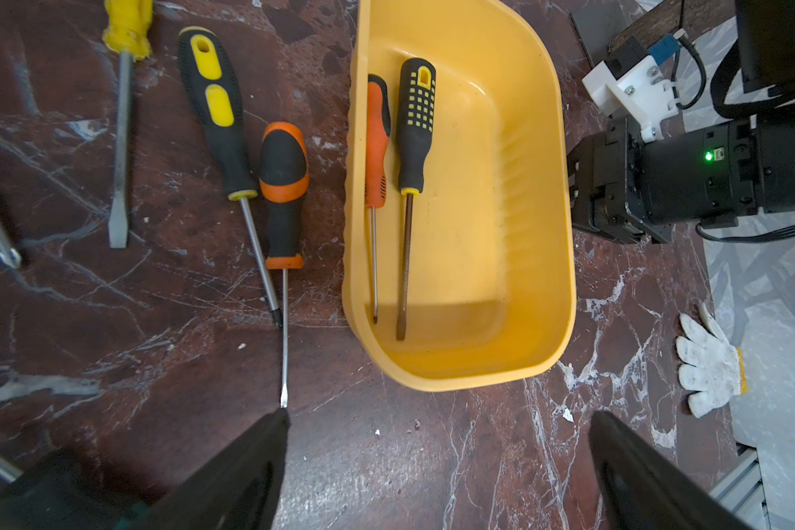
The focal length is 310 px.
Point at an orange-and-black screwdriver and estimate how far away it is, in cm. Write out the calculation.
Position in the image: (378, 93)
Edges: (373, 319), (379, 77)
Span in the image = sqrt((379 - 373)^2 + (319 - 77)^2) = 242 px
True span ≈ 15.4 cm
Depth = focal length * true span / span in the image = 310 * 15.4 / 242 = 19.7 cm
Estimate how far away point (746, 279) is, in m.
0.534
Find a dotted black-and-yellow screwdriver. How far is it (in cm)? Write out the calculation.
Position in the image: (415, 118)
Edges: (396, 335), (420, 58)
Span in the image = sqrt((420 - 396)^2 + (335 - 58)^2) = 278 px
True span ≈ 18.6 cm
Depth = focal length * true span / span in the image = 310 * 18.6 / 278 = 20.7 cm
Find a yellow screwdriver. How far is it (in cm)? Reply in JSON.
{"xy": [124, 0], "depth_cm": 15.1}
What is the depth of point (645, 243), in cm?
42.3
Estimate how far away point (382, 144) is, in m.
0.204
